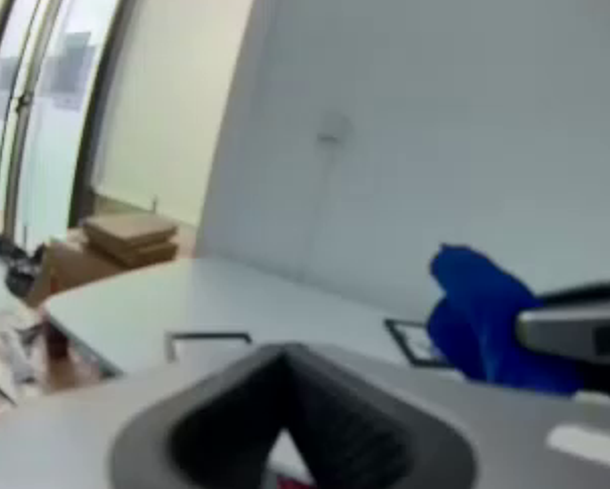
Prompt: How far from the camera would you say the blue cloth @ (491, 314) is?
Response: about 18.7cm

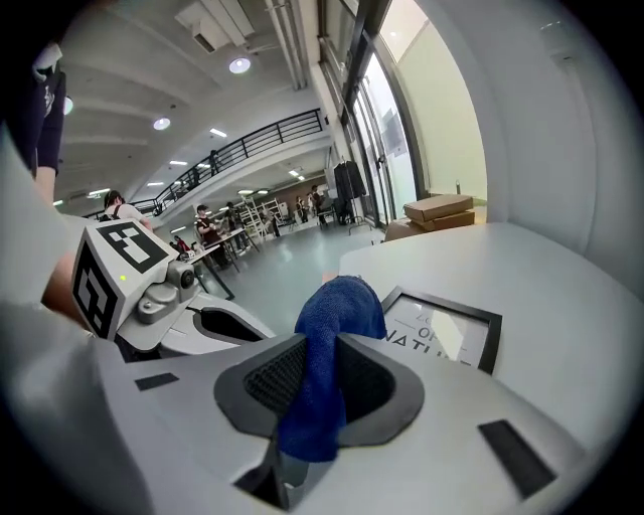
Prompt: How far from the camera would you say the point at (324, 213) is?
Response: about 426.6cm

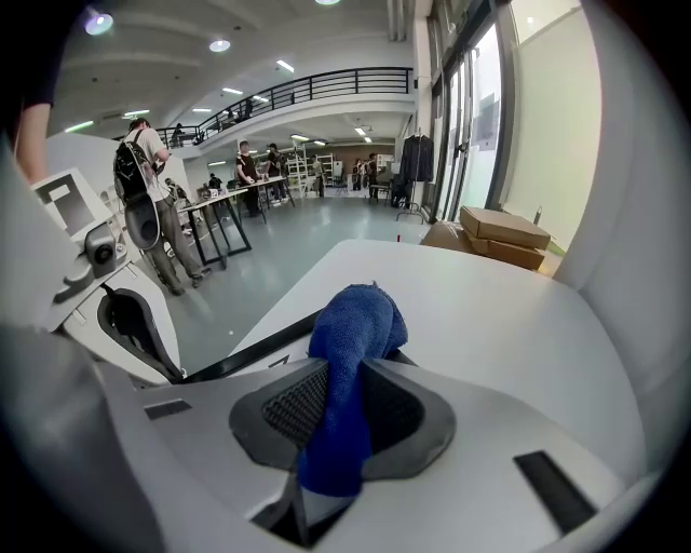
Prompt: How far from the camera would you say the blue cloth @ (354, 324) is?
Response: about 10.9cm

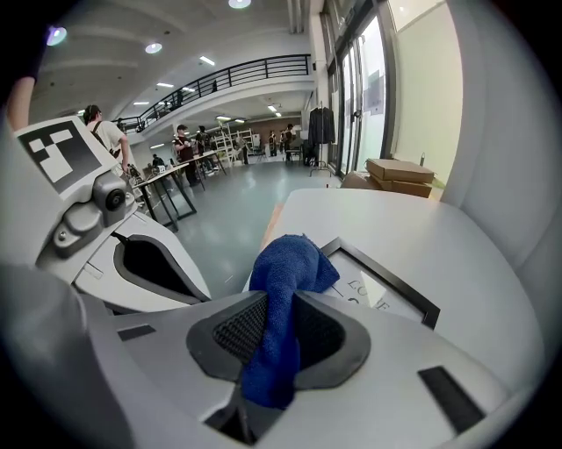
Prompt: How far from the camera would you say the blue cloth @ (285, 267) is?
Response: about 10.8cm

